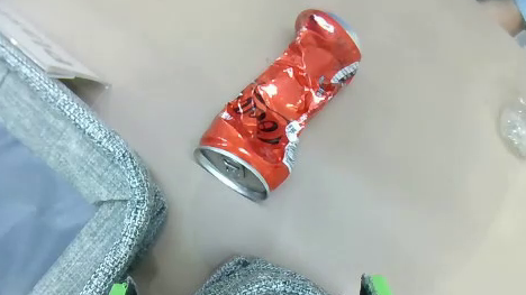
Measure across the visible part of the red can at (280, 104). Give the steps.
Actual size: about 13.1 cm
Endpoints: (226, 184), (339, 20)
Apparent size = sqrt((339 - 226)^2 + (184 - 20)^2) = 199 px
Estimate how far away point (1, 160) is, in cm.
23.8
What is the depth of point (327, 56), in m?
0.247
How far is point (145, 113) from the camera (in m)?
0.264
